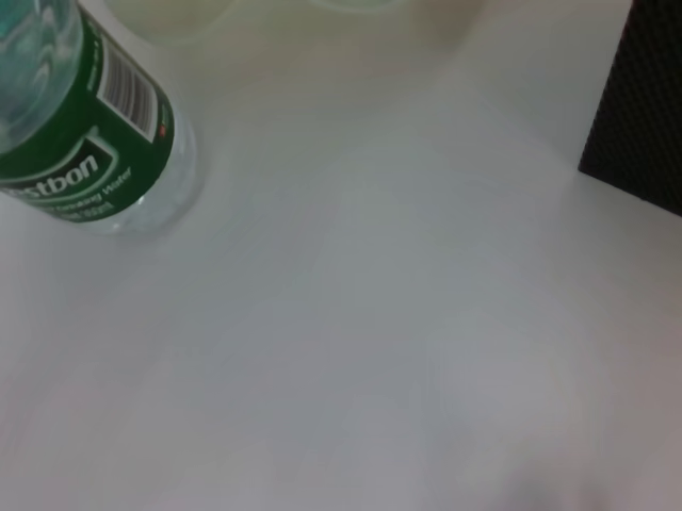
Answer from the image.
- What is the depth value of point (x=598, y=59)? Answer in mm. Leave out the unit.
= 229
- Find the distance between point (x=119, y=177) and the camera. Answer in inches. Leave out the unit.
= 8.0
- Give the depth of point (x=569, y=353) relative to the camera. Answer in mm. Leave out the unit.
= 206
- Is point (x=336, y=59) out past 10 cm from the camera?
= yep
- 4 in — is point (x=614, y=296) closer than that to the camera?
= nope
